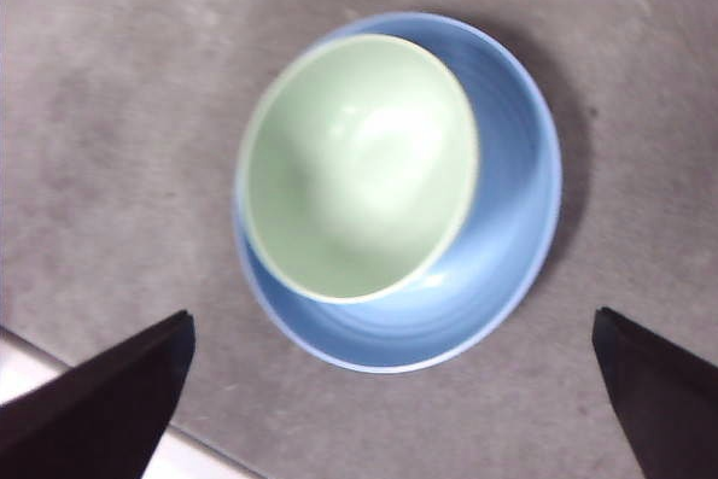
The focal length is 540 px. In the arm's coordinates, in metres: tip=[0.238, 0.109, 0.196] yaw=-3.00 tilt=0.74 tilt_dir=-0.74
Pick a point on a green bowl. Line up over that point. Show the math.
Green bowl: pixel (357, 167)
Where the gripper would land: (568, 312)
Offset right in the picture ≈ -0.118 m
Offset up in the picture ≈ 0.084 m
Picture right, in the arm's axes = (cos(yaw), sin(yaw)) = (cos(-3.00), sin(-3.00)) = (-0.990, -0.141)
Picture up, in the arm's axes = (-sin(yaw), cos(yaw)) = (0.141, -0.990)
Move = offset right × picture right + offset up × picture up = -0.118 × (-0.990, -0.141) + 0.084 × (0.141, -0.990) = (0.129, -0.067) m
Target = tip + move = (0.238, 0.109) + (0.129, -0.067) = (0.367, 0.042) m
Distance to move = √(0.129² + (-0.067)²) = 0.145 m
Lined up before the move (within 0.02 m)? 0.145 ≥ 0.02, so no
